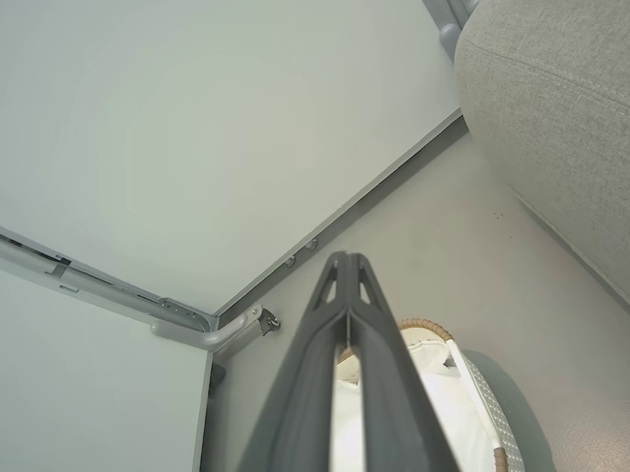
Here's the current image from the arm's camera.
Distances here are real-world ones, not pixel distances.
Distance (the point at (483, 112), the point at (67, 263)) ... 1.03 meters
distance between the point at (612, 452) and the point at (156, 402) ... 0.86 meters
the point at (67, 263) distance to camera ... 0.89 meters
